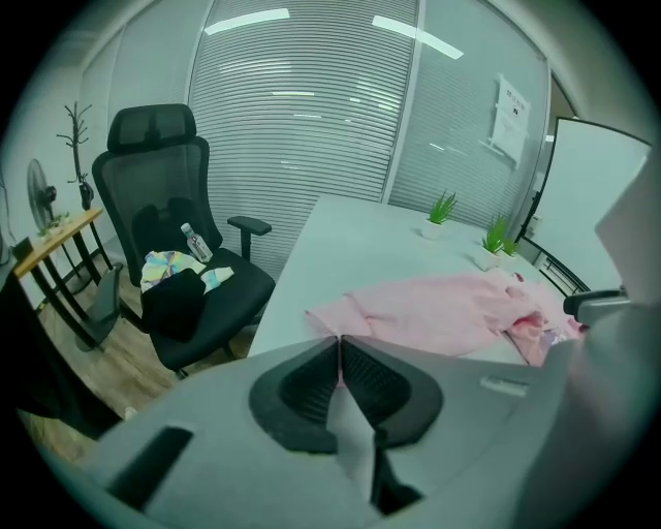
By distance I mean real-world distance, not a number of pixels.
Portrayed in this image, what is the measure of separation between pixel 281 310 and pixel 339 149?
2.354 ft

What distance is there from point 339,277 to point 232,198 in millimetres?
830

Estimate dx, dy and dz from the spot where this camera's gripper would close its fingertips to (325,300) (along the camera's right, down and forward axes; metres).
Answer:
(-0.018, -0.012, 0.057)

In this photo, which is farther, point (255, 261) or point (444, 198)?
point (255, 261)

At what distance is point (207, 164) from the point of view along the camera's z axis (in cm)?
53.6

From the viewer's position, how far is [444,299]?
0.191m

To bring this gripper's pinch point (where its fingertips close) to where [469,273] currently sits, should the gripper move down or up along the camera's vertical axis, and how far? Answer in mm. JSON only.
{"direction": "up", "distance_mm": 30}

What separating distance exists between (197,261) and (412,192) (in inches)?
43.38

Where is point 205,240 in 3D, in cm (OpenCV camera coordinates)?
(-63.0, -10.5, 62.3)

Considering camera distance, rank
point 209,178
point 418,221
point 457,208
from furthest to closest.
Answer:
point 457,208, point 209,178, point 418,221

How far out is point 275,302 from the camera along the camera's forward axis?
6.02 inches

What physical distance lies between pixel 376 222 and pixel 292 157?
1.709 feet

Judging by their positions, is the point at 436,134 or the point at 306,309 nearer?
the point at 306,309

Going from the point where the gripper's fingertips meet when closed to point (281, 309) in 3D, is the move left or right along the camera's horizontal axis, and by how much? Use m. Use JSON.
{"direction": "left", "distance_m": 0.062}

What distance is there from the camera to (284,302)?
0.510 ft

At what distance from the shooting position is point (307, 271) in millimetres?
202

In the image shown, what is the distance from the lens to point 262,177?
2.174 feet

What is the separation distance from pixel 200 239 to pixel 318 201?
583mm

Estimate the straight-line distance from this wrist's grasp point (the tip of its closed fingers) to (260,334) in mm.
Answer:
75

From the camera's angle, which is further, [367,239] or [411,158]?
[411,158]

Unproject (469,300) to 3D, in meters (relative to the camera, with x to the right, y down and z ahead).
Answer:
(0.203, 0.058, 0.191)

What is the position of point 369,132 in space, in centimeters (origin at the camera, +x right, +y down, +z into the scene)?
(14.8, -56.6, 56.1)

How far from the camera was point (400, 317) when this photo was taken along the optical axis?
6.23 inches

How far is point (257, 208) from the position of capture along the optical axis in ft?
2.445

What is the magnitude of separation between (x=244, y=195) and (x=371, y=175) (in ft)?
2.113

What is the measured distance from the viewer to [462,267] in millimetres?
280

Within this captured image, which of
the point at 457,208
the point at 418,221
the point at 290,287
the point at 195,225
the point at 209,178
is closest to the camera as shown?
the point at 290,287
